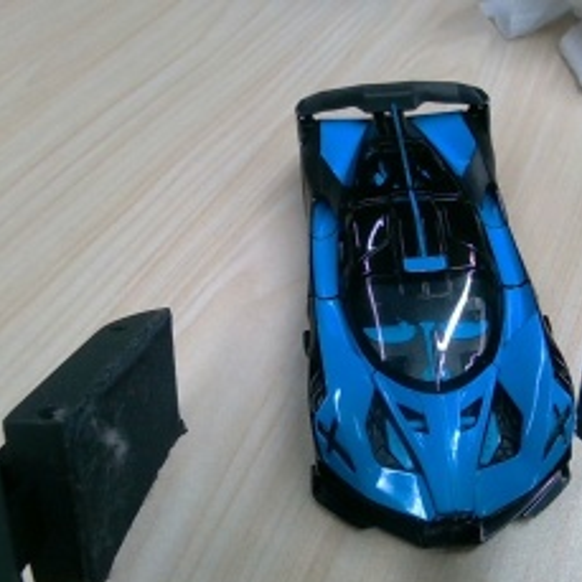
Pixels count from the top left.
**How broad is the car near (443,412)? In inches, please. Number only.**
2.4

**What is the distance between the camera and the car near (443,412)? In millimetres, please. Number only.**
137

